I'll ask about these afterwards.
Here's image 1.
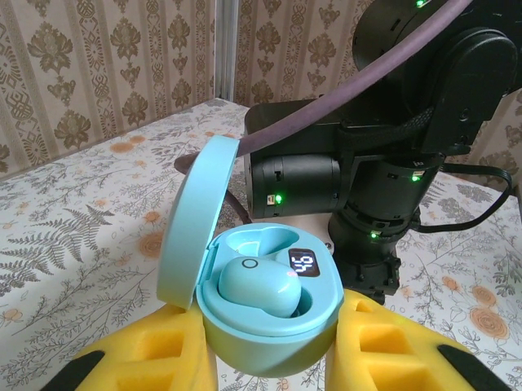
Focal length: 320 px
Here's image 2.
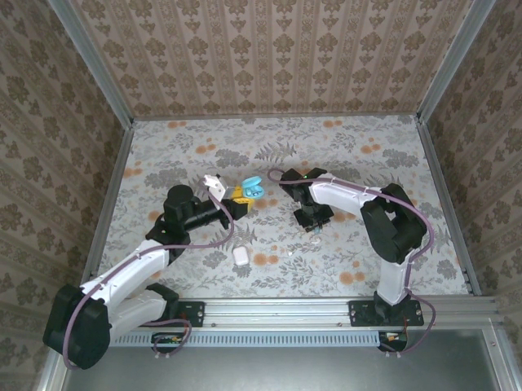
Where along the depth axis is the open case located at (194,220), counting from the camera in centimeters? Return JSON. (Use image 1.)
{"answer_cm": 6.2}
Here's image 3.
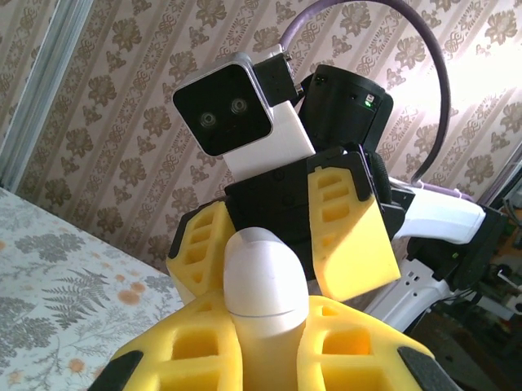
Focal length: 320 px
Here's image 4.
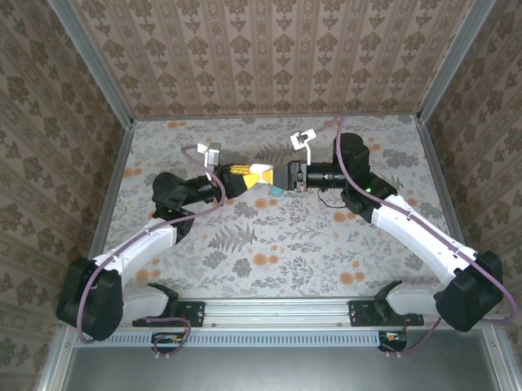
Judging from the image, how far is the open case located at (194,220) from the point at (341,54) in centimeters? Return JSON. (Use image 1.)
{"answer_cm": 73.1}
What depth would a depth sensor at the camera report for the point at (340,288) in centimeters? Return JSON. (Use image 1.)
{"answer_cm": 8.4}
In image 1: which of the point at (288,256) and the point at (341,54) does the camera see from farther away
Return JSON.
{"answer": "point at (341,54)"}
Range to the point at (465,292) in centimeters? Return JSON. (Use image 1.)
{"answer_cm": 39.0}
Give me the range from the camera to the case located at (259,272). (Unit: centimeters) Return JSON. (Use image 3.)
{"answer_cm": 7.7}
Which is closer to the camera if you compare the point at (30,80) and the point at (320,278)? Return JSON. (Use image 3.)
{"answer": "point at (320,278)"}
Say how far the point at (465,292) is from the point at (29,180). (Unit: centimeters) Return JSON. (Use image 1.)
{"answer_cm": 62.6}
